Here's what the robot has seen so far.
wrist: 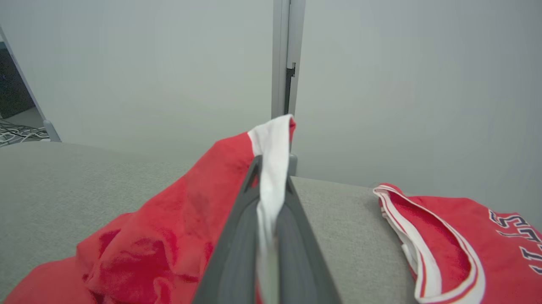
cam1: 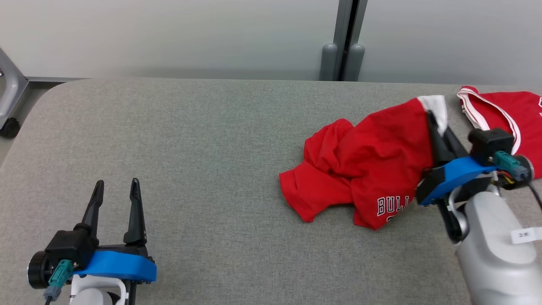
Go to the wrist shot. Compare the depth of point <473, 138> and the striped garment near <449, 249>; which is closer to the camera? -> the striped garment near <449, 249>
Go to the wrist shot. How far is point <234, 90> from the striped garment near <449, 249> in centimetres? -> 53.6 centimeters
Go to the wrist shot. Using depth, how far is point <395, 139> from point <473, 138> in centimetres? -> 17.8 centimeters
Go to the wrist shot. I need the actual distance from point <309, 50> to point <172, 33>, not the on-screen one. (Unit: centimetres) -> 35.8 centimeters
